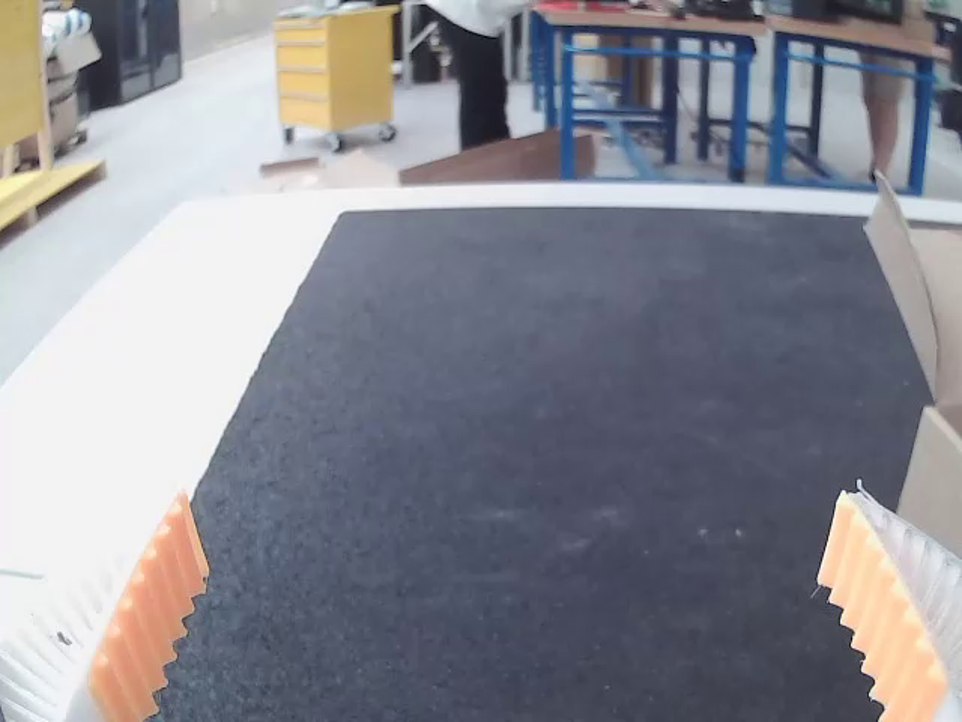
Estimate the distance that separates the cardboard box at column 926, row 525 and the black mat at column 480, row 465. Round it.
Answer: 0.26 m.
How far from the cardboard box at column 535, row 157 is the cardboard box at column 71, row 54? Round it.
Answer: 3.98 m.
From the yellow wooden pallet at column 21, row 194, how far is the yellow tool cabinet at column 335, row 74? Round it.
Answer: 1.96 m.
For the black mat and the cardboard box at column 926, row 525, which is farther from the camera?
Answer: The black mat.
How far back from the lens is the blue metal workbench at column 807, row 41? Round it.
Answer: 2.72 m.
